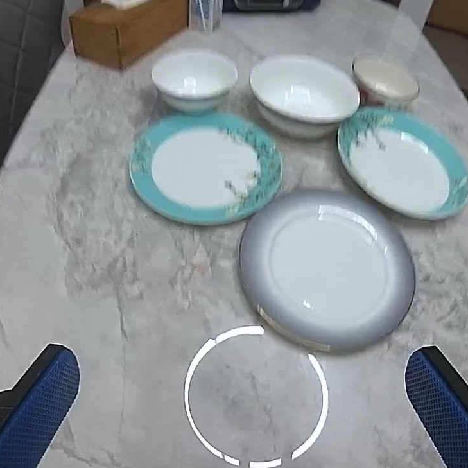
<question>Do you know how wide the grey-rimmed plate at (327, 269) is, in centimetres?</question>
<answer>21.9 cm</answer>
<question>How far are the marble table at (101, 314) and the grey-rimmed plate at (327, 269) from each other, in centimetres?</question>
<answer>26.6 cm</answer>
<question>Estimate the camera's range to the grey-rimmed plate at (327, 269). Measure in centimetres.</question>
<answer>46.8 cm</answer>
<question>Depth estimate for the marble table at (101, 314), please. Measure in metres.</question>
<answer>0.422 m</answer>
